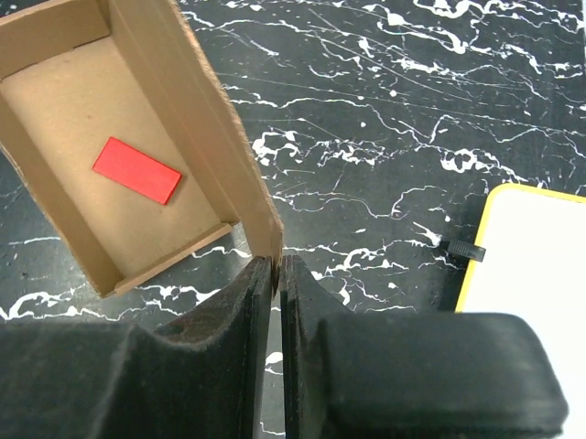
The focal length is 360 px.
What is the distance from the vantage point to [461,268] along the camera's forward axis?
1.170ft

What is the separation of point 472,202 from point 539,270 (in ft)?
0.29

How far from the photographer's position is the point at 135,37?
229 mm

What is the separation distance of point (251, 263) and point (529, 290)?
0.936 feet

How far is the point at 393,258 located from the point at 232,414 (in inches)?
11.31

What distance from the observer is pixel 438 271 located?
0.35m

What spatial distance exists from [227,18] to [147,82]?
4.32 inches

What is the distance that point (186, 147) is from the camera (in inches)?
10.74

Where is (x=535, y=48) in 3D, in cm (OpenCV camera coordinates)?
(27.7, -20.0, 40.9)

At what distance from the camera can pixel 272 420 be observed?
299 millimetres

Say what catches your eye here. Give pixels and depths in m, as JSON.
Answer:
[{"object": "block", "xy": [137, 170], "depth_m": 0.273}, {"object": "small black cap", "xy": [465, 249], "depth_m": 0.321}]

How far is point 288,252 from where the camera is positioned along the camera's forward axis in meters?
0.32

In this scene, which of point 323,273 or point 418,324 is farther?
point 323,273

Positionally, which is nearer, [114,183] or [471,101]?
[114,183]

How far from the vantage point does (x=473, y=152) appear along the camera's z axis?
0.37 metres

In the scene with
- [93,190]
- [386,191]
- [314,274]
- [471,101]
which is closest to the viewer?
[93,190]

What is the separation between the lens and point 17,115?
0.853 ft

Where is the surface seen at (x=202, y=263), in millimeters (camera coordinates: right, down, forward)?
(-75, 34, 298)
